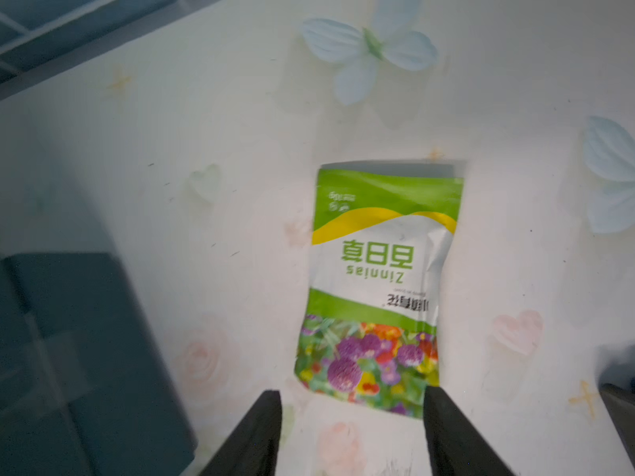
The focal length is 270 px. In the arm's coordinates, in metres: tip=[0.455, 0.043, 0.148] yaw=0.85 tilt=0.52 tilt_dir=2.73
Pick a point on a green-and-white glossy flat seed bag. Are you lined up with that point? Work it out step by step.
Green-and-white glossy flat seed bag: at (377, 296)
Where the gripper would land: (371, 315)
Offset right in the image ≈ 0.004 m
Offset up in the image ≈ 0.015 m
Image right, in the arm's axes = (cos(yaw), sin(yaw)) = (cos(0.85), sin(0.85)) = (0.660, 0.751)
Image up, in the arm's axes = (-sin(yaw), cos(yaw)) = (-0.751, 0.660)
Move = offset right × image right + offset up × image up = 0.004 × (0.660, 0.751) + 0.015 × (-0.751, 0.660) = (-0.009, 0.013) m
Target = tip + move = (0.455, 0.043) + (-0.009, 0.013) = (0.446, 0.056) m
Length of the move = √((-0.009)² + 0.013²) = 0.016 m
Lined up (within 0.02 m)? 0.016 < 0.02, so yes
